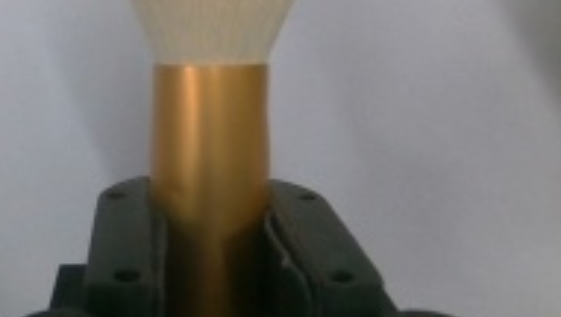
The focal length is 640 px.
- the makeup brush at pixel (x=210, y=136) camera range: 7.9 centimeters
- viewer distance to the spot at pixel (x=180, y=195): 8.2 centimeters
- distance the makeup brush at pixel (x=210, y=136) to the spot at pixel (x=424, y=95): 9.1 centimeters
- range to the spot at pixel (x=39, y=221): 14.0 centimeters
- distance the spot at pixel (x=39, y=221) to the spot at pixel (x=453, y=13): 10.9 centimeters
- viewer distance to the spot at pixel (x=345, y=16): 15.9 centimeters
